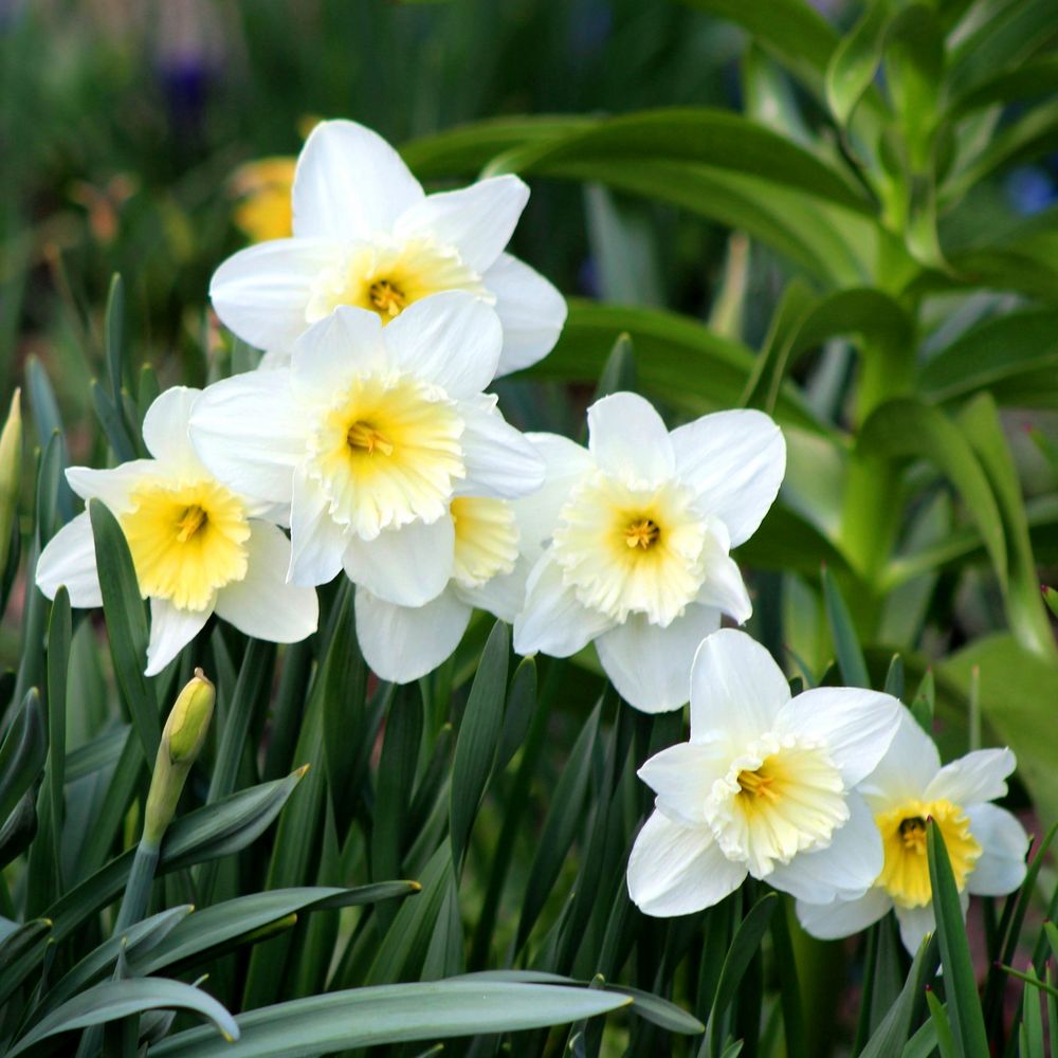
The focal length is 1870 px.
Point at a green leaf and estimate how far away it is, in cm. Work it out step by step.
Pixel: (692, 148)
Endpoints: (502, 158), (860, 189)
Span in the image = √((860 − 502)² + (189 − 158)²) = 359 px
Actual span ≈ 12.8 cm
Depth = focal length × actual span / span in the image = 1870 × 12.8 / 359 = 66.7 cm
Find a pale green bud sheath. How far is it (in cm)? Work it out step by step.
Pixel: (167, 787)
Endpoints: (119, 931), (203, 673)
Span in the image = √((203 − 119)² + (931 − 673)²) = 271 px
Actual span ≈ 6.6 cm
Depth = focal length × actual span / span in the image = 1870 × 6.6 / 271 = 45.5 cm
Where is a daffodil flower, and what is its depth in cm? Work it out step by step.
Pixel: (371, 441)
Endpoints: (232, 486), (492, 406)
Span in the image = √((492 − 232)² + (486 − 406)²) = 272 px
Actual span ≈ 6.7 cm
Depth = focal length × actual span / span in the image = 1870 × 6.7 / 272 = 46.1 cm
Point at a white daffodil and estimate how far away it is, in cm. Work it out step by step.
Pixel: (384, 251)
Endpoints: (235, 254), (562, 298)
Span in the image = √((562 − 235)² + (298 − 254)²) = 330 px
Actual span ≈ 8.9 cm
Depth = focal length × actual span / span in the image = 1870 × 8.9 / 330 = 50.4 cm
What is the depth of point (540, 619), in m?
0.479
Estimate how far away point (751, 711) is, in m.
0.466
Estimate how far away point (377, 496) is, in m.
0.458
